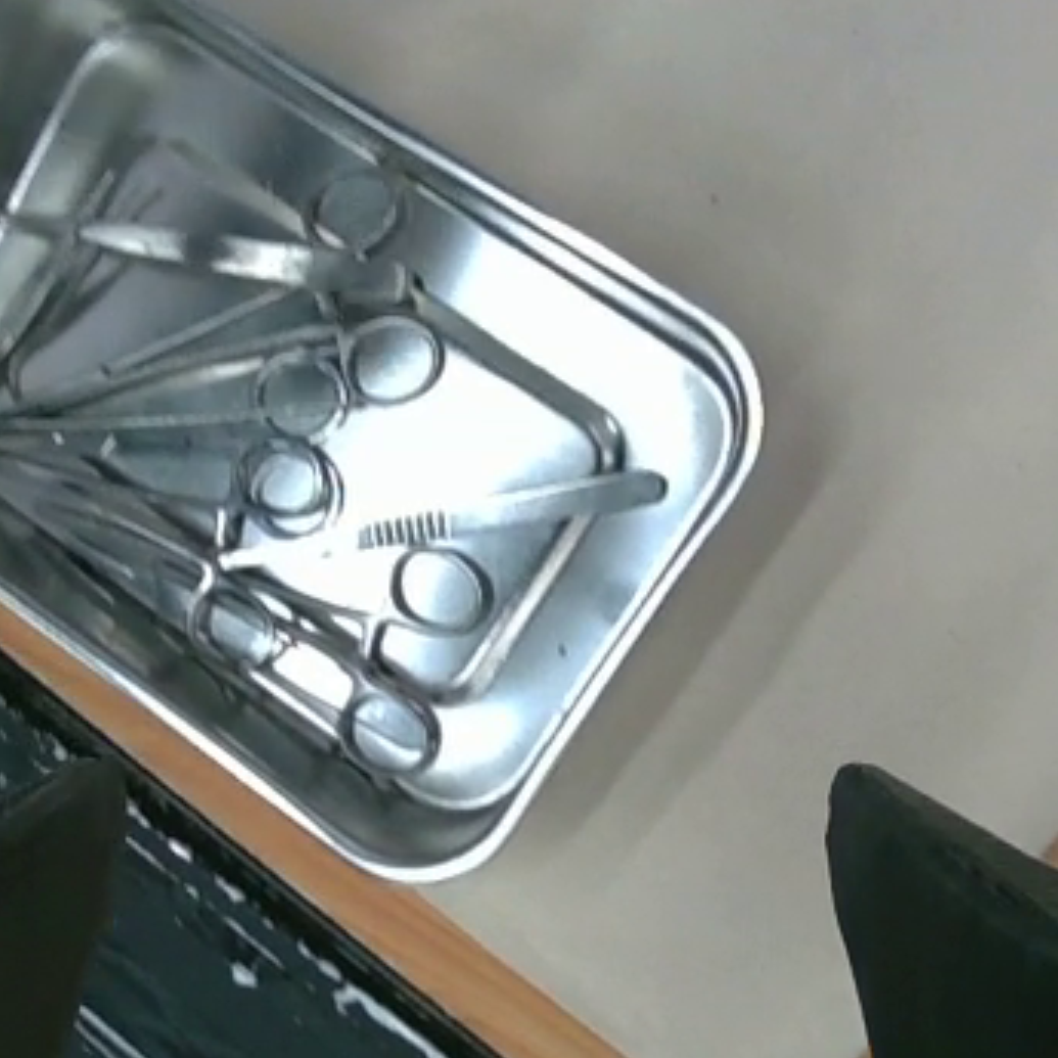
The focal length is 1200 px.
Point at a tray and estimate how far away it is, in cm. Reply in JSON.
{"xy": [72, 78], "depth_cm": 34.4}
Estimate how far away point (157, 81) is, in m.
0.34
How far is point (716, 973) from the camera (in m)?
0.33
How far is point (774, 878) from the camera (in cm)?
32.1
